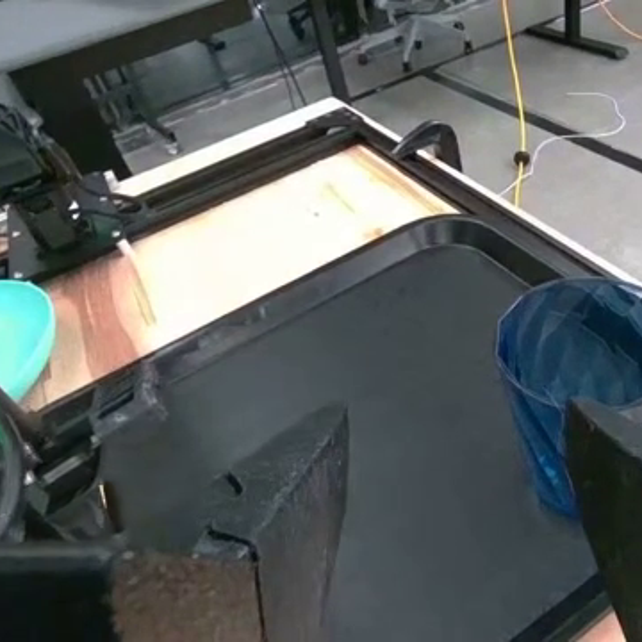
To point straight at the tray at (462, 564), the robot's hand shifts in its camera picture down.
Seen from the wrist camera, the tray is offset from the fingertips by 20 mm right.
The z-distance from the camera to the tray is 320 mm.
